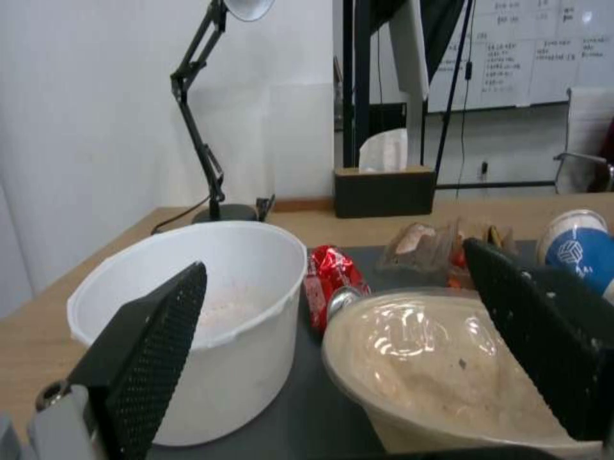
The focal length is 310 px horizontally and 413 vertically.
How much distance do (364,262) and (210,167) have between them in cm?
36.7

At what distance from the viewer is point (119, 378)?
0.232 ft

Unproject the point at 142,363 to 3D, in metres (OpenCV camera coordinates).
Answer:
(-0.040, 0.023, 0.077)

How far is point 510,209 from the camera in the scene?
74.2 cm

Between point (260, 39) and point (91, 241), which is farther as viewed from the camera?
point (91, 241)

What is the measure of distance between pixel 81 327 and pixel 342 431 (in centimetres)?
23.0

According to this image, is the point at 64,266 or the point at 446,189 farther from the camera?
the point at 446,189

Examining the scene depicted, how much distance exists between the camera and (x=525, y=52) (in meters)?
2.363

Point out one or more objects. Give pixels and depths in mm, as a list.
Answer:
- beige bowl [434,358]: 295 mm

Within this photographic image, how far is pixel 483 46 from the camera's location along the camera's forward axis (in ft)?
7.736

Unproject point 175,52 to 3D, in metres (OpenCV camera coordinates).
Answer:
(-0.318, -0.341, 0.762)

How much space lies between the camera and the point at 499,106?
8.123ft

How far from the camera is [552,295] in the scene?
0.083 m

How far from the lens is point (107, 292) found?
12.94 inches

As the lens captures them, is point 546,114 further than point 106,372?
Yes

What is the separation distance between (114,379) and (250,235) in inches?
14.16

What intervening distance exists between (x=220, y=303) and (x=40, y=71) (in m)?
0.741

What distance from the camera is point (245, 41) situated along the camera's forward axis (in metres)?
0.752
